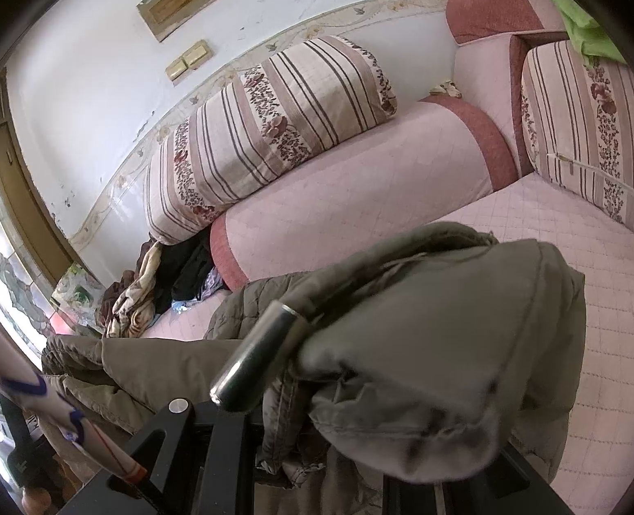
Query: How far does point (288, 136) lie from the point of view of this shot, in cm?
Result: 50.9 centimeters
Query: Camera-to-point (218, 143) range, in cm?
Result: 55.0 centimeters
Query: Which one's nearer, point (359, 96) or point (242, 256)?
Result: point (359, 96)
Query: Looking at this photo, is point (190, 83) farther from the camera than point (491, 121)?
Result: yes
